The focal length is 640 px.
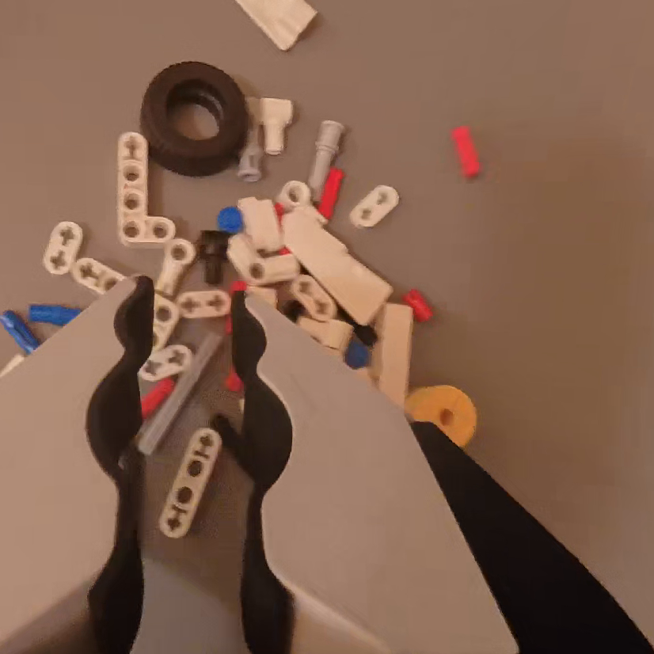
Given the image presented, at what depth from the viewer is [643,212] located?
23.8cm

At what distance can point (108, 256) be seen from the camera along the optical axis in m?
0.174

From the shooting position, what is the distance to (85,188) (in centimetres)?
17.4

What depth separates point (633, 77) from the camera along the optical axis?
243 millimetres

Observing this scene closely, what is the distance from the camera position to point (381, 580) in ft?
0.239

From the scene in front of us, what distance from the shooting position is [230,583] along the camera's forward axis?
0.572 ft

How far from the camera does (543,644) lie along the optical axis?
6.9 centimetres

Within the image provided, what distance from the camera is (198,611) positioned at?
170mm
